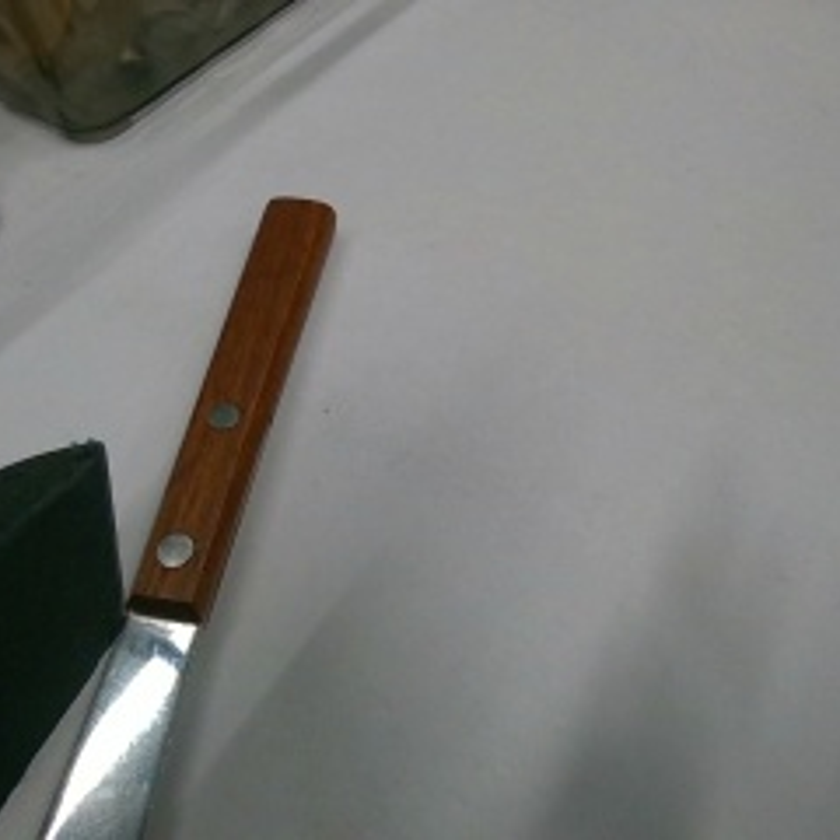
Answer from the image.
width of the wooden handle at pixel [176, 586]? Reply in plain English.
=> 0.013 m, roughly.
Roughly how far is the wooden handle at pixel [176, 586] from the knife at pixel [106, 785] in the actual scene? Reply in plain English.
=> About 0.030 m apart.
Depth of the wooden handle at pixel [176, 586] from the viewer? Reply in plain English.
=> Estimated at 0.123 m.
